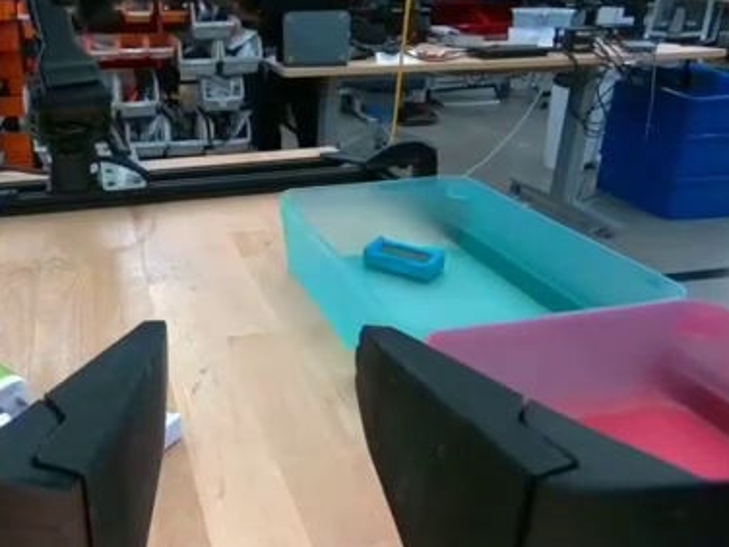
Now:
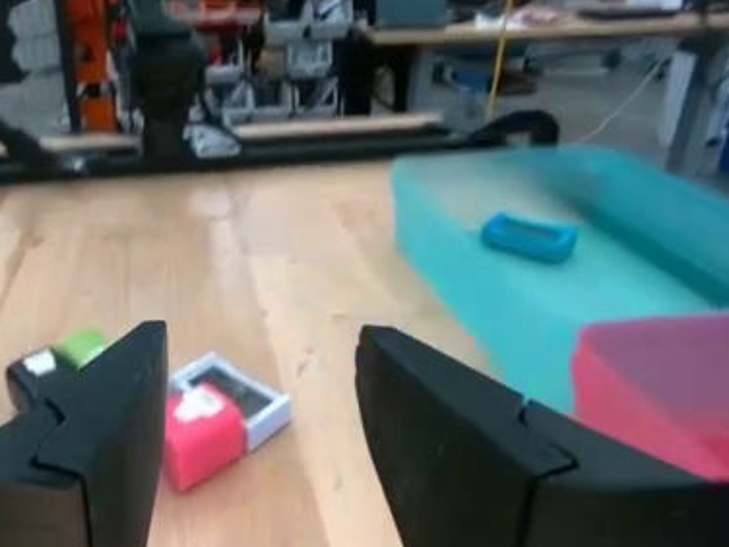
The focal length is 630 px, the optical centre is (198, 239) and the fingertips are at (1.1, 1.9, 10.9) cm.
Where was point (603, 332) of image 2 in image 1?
[453, 338]
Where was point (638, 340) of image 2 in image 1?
[485, 344]
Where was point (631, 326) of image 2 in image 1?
[477, 332]
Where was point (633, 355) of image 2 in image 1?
[480, 358]
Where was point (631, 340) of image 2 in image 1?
[478, 344]
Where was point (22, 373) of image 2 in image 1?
out of view
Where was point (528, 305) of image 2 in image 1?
[401, 321]
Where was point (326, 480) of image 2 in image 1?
[211, 490]
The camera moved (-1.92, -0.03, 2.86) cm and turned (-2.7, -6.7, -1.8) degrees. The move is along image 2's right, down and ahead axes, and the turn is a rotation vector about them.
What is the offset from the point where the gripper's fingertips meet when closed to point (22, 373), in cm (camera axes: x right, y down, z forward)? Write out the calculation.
In image 1: out of view, so can't triangulate
Depth by eye: about 33.6 cm
Right of the camera = (x - centre x) * depth / focal length = (22 - 198) * 33.6 / 630 = -9.4 cm
Down from the camera = (y - centre y) * depth / focal length = (373 - 239) * 33.6 / 630 = 7.1 cm
Offset = (right, down, depth) - fingertips = (-9.4, 7.1, 33.6) - (1.1, 1.9, 10.9) = (-10.5, 5.2, 22.7) cm
Would the fingertips close on that exact spot? no
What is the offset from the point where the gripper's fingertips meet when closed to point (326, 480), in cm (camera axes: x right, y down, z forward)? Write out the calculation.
In image 1: (211, 490)
Lens distortion: small
With the camera's turn undone = (211, 490) rotated by (2.7, 6.7, 1.8) degrees = (277, 460)
Disparity in x = 277 - 326 = -49 px
Pixels from centre = 277 - 198 = 79 px
Depth = (focal length * move right - pixels from centre * move ahead) / disparity = (630 * (-1.92) - 79 * 2.86) / (-49) = (-1209.6 - 225.94) / (-49) = -1435.54 / (-49) = 29.3 cm
Right of the camera = (x - centre x) * depth / focal length = (326 - 198) * 29.3 / 630 = 6.0 cm
Down from the camera = (y - centre y) * depth / focal length = (480 - 239) * 29.3 / 630 = 11.2 cm
Offset = (right, down, depth) - fingertips = (6.0, 11.2, 29.3) - (1.1, 1.9, 10.9) = (4.9, 9.3, 18.4) cm
Would the fingertips close on that exact spot? no
